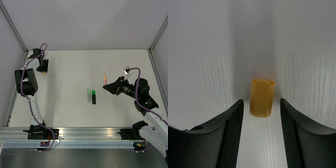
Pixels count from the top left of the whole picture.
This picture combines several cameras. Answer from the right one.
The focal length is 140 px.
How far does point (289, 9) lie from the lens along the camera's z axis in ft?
0.38

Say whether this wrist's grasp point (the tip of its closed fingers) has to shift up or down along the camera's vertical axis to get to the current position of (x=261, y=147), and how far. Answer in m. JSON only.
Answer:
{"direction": "down", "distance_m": 0.066}

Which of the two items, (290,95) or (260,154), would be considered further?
(260,154)

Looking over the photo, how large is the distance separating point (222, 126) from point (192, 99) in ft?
0.34

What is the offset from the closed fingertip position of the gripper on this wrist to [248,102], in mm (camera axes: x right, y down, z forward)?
(-14, 2, 9)

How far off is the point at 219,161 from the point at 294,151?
0.139ft

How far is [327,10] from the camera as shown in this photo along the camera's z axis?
0.367 feet

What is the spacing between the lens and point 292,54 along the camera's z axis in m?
0.13

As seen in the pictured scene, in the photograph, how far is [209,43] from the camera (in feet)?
0.46

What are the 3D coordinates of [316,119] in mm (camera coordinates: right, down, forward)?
(75, 42, 153)

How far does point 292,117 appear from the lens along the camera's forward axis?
3.59 inches

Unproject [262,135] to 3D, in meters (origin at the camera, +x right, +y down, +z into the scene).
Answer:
(0.013, 0.066, 0.173)

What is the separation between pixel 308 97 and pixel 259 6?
0.332 feet

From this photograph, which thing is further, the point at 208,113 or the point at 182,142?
the point at 208,113

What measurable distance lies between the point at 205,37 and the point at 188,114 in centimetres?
9.9

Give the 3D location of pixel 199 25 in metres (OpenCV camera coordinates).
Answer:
(-0.050, -0.056, 0.134)

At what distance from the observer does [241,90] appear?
0.15 m

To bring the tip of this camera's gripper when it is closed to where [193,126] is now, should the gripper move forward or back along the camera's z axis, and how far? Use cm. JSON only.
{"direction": "forward", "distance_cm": 3.5}

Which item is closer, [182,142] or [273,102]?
[182,142]

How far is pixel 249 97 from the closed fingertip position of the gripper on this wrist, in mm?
14

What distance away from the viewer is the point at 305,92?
14.3 centimetres

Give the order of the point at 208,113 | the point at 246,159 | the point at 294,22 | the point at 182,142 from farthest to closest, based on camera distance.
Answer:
the point at 246,159, the point at 208,113, the point at 294,22, the point at 182,142

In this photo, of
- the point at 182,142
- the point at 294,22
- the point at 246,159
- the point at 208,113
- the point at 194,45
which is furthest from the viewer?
the point at 246,159

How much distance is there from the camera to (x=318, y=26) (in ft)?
0.39

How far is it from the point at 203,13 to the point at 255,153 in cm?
17.7

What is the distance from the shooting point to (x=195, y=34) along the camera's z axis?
0.14m

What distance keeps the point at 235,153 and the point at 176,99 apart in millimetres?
109
